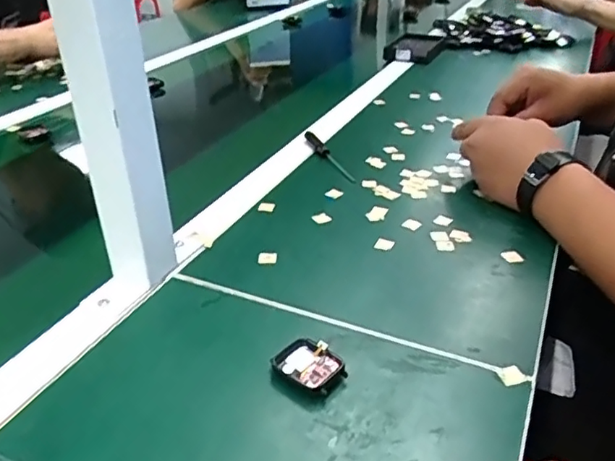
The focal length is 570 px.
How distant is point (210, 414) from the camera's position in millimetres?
366

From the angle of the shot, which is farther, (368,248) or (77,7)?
(368,248)

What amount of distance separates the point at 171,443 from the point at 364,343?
5.84 inches

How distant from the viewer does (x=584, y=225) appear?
19.13 inches

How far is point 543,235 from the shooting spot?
1.756 feet

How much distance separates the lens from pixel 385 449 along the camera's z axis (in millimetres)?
343

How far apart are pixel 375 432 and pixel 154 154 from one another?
0.255 meters

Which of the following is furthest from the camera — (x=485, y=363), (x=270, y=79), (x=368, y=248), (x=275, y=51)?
(x=270, y=79)

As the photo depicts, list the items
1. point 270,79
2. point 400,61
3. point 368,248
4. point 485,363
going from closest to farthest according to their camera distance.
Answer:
point 485,363, point 368,248, point 400,61, point 270,79

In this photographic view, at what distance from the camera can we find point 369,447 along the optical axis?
0.343 meters

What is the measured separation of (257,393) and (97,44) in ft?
0.826

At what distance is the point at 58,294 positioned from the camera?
37.10 inches

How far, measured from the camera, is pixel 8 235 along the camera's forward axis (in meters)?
1.331

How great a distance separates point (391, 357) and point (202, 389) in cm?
13.2

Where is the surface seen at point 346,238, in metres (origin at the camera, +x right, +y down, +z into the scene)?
(0.038, 0.007, 0.549)

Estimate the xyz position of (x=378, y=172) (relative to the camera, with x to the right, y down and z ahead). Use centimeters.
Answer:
(8.2, -6.7, 66.2)

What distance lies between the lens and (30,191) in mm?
1245

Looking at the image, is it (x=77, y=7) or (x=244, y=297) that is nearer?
(x=77, y=7)

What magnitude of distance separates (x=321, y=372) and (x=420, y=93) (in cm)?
60.8

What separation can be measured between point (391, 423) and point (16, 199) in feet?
3.806

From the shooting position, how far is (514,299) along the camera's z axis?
1.508 ft

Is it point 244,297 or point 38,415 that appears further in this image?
point 244,297

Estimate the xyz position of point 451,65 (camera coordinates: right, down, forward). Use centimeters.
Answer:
(26.6, -30.6, 106.0)
